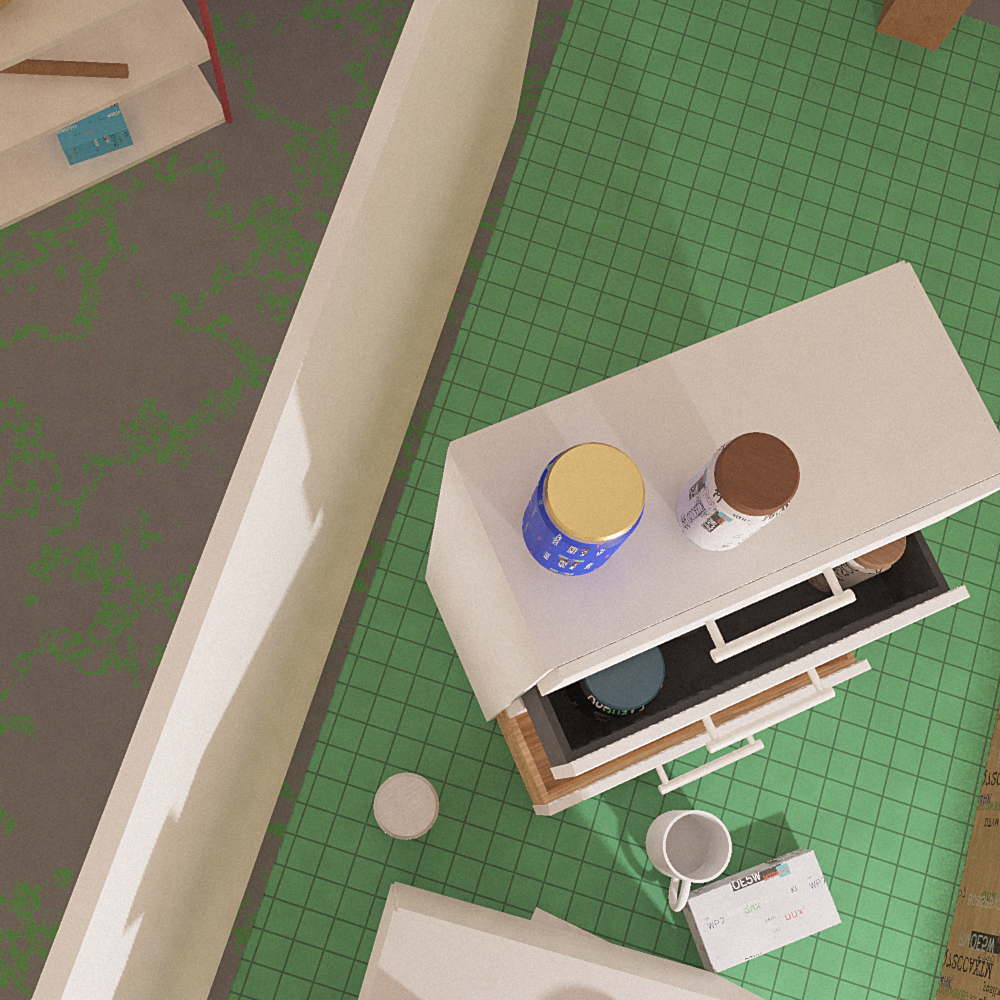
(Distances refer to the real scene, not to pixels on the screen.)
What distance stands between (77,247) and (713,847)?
5.342ft

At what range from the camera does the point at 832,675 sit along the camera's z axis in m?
1.51

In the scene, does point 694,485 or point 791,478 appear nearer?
point 791,478

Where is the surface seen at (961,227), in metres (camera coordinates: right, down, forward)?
(0.645, -0.381, 1.826)

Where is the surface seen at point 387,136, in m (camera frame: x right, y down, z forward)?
(-0.098, -0.316, 1.135)

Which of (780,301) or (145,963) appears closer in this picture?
(145,963)

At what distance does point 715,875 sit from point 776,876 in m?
0.10

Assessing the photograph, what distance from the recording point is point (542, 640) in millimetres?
1018

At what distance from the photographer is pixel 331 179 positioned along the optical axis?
252.0 cm

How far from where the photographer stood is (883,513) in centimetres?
106.7

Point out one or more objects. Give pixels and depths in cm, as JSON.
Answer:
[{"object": "can", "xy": [406, 806], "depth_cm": 147.6}, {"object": "jar", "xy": [583, 508], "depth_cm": 91.0}]

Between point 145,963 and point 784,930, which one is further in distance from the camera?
point 784,930

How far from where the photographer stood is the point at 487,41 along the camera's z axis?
1654mm

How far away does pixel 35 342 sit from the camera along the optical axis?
2396 mm

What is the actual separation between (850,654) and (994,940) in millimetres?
533

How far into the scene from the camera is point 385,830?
1470 millimetres

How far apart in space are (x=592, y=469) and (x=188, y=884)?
81.0 cm

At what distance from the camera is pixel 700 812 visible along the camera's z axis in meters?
1.51
